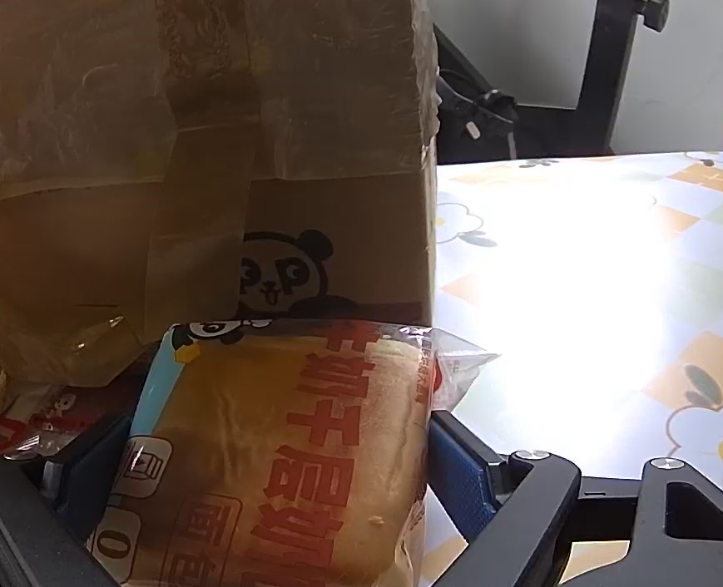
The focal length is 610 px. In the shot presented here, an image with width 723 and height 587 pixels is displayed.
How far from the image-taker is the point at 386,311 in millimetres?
214

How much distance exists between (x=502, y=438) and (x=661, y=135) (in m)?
0.927

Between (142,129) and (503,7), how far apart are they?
1076mm

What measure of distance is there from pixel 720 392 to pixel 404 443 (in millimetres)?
165

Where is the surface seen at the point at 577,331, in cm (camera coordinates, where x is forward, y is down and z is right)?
(25.1, 1.6, 9.2)

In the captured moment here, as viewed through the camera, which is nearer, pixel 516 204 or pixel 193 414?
pixel 193 414

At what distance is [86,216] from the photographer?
20.3 centimetres

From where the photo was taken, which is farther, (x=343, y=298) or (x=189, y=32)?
(x=343, y=298)

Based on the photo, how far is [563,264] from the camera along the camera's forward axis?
0.982 feet

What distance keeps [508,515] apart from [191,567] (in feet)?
0.175

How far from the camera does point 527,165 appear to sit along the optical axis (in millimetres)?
420

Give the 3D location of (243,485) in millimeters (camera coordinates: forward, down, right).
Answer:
(101, 33, -20)

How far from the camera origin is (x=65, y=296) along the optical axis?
220 millimetres

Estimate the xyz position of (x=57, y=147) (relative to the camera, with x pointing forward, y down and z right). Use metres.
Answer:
(0.193, -0.051, -0.105)

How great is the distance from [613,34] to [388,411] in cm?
81.2

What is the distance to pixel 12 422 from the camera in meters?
0.213

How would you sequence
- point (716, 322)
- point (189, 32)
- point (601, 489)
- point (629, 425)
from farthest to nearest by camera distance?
point (716, 322), point (629, 425), point (189, 32), point (601, 489)

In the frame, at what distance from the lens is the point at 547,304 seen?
0.270 meters

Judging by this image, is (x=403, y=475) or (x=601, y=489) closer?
(x=601, y=489)

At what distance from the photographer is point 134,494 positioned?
100mm

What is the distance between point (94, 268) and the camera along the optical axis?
213mm

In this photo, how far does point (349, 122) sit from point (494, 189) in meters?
0.224

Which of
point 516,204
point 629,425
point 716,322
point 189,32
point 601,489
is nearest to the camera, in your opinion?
point 601,489
